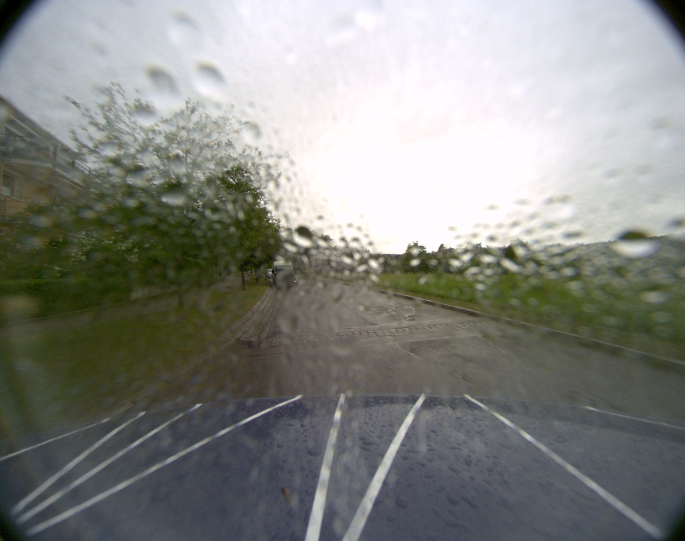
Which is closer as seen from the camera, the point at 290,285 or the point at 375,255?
the point at 290,285

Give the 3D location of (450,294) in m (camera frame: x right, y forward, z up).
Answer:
(4.73, 10.62, -0.94)

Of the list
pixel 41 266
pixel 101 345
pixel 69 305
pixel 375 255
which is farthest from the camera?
pixel 375 255

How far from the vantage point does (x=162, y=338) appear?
16.7 ft

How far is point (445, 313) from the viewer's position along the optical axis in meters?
7.92

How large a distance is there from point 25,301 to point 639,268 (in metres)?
84.8

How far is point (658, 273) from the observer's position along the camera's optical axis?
50765 mm

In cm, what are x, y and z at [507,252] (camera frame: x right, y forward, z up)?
(3136, 4624, 407)

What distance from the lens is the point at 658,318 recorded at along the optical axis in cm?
554

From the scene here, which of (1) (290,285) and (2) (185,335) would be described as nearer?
(2) (185,335)

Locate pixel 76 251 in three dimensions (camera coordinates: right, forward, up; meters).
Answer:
(-10.11, 9.08, 0.83)

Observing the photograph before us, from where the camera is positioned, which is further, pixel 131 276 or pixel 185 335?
pixel 131 276

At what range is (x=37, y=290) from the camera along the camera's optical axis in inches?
274

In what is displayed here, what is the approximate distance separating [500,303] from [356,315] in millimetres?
4760

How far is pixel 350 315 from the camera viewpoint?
8111 mm

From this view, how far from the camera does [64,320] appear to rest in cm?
735

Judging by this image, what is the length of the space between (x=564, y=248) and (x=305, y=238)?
52.4 meters

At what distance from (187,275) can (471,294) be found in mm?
16510

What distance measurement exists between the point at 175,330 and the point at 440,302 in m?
8.65

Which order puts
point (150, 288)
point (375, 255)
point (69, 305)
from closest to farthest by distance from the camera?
point (69, 305)
point (150, 288)
point (375, 255)

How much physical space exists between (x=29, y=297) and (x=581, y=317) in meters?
14.5

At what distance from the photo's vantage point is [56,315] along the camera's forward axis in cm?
767

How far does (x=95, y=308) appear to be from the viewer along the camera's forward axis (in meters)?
8.97
